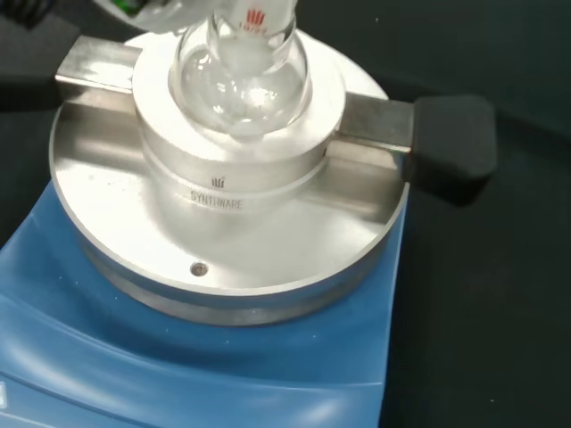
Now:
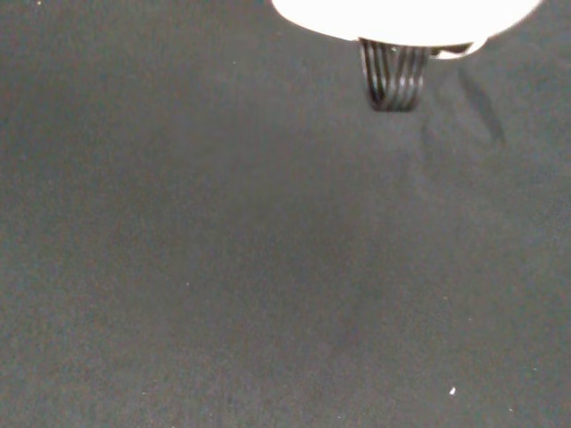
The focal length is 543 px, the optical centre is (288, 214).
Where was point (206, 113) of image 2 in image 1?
out of view
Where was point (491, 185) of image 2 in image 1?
out of view
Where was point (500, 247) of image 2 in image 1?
out of view
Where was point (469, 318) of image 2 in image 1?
out of view
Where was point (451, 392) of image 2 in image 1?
out of view
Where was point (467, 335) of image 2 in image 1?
out of view
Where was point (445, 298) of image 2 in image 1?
out of view
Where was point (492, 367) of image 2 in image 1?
out of view
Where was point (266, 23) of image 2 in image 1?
out of view
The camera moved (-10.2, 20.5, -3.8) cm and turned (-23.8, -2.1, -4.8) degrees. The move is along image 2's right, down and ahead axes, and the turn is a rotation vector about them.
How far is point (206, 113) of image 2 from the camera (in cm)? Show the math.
In image 1: out of view, so can't triangulate
Depth ≈ 26.2 cm
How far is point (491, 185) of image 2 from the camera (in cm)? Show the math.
In image 1: out of view, so can't triangulate
Depth ≈ 27.2 cm
